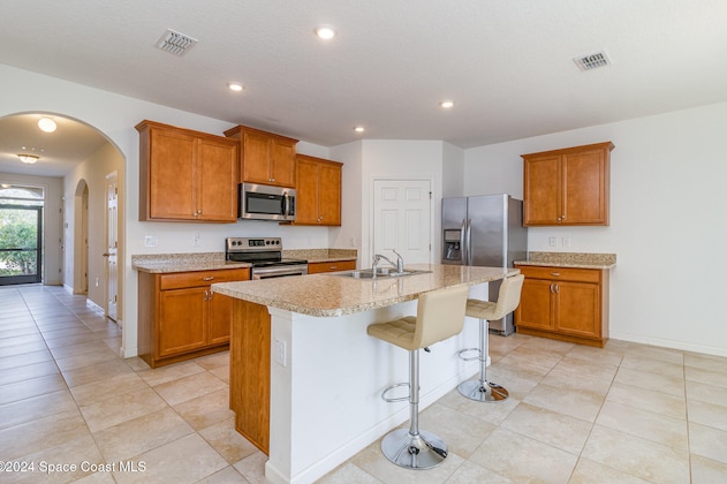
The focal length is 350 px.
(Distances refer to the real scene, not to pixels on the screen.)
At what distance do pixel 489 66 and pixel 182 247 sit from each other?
3.55 m

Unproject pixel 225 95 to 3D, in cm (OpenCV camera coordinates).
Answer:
(-135, -143, 346)

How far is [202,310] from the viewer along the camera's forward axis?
348cm

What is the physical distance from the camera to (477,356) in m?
3.15

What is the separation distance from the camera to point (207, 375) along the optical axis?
3.12 meters

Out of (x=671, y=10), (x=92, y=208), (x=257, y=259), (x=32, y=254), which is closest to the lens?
(x=671, y=10)

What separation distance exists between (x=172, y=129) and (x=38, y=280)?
8.30 metres

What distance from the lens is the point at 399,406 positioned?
7.60 feet

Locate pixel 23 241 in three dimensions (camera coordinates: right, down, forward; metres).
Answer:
(-8.18, -0.01, 8.48)

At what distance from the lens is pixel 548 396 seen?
272cm

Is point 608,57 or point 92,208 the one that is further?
point 92,208

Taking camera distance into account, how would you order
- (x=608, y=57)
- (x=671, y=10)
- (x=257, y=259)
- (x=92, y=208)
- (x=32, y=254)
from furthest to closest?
(x=32, y=254) > (x=92, y=208) > (x=257, y=259) > (x=608, y=57) > (x=671, y=10)

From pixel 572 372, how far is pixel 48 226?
10.6 meters

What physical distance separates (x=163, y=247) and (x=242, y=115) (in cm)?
171

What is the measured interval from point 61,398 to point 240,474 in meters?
1.82

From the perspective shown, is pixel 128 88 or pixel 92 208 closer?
pixel 128 88

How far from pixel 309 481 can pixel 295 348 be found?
67 cm

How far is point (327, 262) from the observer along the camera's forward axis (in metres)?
4.92

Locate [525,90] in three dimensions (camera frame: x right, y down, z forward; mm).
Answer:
(1519, -1417, 3329)

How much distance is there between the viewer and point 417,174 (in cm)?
506

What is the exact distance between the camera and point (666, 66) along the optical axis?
2861mm

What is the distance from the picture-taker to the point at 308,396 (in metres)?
1.73

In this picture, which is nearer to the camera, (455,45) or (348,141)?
(455,45)
